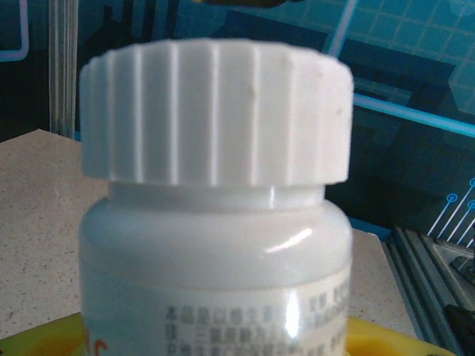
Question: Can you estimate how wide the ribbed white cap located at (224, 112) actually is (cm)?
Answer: 2.0cm

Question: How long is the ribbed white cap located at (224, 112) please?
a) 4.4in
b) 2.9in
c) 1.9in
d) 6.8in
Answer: c

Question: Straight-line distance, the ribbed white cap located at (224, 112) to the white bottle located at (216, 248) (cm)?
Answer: 1.9cm

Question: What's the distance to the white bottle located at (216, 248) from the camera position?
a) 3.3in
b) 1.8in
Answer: b

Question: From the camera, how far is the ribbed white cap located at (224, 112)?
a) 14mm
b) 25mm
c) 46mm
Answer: c

